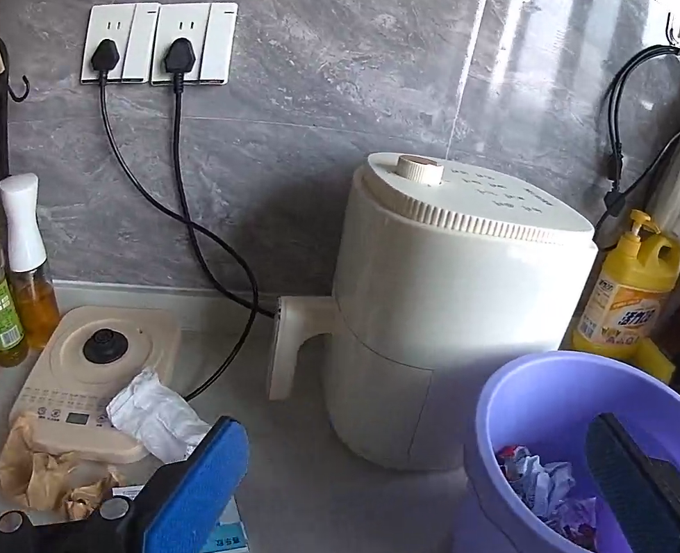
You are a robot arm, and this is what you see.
distant one of the spot at (374,165), the spot at (212,176): spot at (212,176)
viewer distance to the purple bin at (561,403) (cm): 30
closest to lens, the spot at (85,275) or the spot at (112,141): spot at (112,141)
lens-to-spot at (414,258) distance (cm): 28
